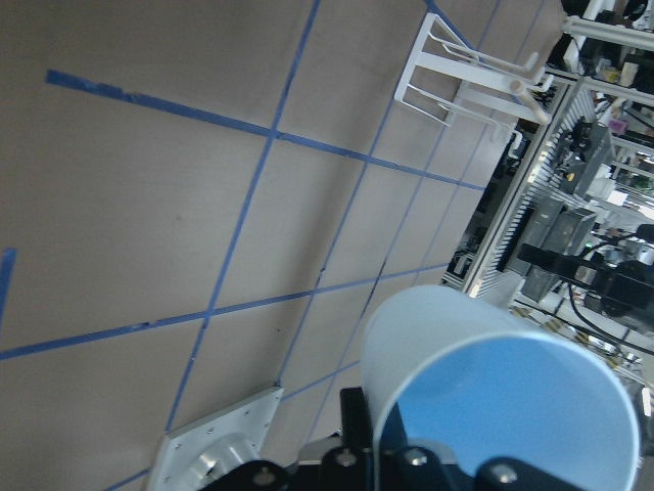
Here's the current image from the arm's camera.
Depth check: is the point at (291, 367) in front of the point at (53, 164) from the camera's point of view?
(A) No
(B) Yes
(A) No

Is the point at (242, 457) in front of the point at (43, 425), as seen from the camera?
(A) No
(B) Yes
(A) No

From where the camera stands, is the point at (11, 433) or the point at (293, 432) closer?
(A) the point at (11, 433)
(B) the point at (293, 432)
(A) the point at (11, 433)

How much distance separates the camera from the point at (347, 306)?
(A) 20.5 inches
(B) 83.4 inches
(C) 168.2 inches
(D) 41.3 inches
(D) 41.3 inches

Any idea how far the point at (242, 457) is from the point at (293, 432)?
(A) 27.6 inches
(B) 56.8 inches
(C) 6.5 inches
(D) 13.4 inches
(D) 13.4 inches

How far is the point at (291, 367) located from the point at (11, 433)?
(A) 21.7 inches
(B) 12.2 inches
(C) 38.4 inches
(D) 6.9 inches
(A) 21.7 inches

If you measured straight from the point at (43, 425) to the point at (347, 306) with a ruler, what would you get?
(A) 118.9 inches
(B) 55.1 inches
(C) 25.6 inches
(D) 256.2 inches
(C) 25.6 inches

